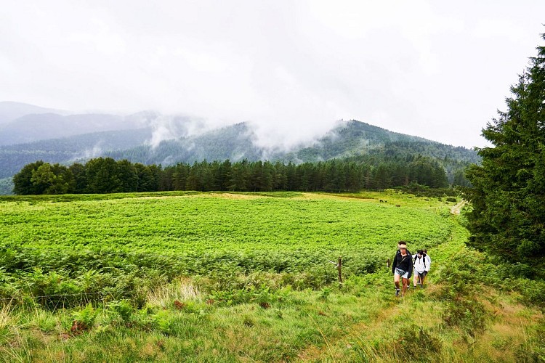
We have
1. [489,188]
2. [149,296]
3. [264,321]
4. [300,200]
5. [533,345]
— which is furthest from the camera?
[300,200]

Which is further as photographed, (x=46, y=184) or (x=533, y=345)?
(x=46, y=184)

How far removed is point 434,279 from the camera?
13.9 metres

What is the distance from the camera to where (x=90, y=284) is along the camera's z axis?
8477mm

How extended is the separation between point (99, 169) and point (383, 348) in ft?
286

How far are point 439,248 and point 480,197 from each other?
10621 mm

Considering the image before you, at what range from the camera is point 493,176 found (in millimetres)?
14312

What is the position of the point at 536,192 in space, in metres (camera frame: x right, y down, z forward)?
(11.61, 0.46, 11.30)

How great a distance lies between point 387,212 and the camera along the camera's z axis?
165 feet

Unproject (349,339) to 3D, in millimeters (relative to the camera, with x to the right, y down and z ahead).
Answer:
(1904, 3888, 6324)

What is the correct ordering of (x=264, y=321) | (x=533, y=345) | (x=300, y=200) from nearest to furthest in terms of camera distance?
1. (x=533, y=345)
2. (x=264, y=321)
3. (x=300, y=200)

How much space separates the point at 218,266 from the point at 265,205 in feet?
114

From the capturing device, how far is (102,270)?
11.4 metres

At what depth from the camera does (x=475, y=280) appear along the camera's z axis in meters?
12.3

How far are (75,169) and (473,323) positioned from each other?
95381mm

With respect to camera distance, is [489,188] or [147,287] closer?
[147,287]

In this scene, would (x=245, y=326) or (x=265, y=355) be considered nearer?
(x=265, y=355)

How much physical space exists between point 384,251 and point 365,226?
1285cm

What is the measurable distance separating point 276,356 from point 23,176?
87862 mm

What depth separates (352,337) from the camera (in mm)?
6387

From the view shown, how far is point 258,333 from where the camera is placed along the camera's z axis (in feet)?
20.6

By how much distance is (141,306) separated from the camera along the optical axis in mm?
8297

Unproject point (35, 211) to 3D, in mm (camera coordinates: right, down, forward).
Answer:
(-27743, 3537, 30156)
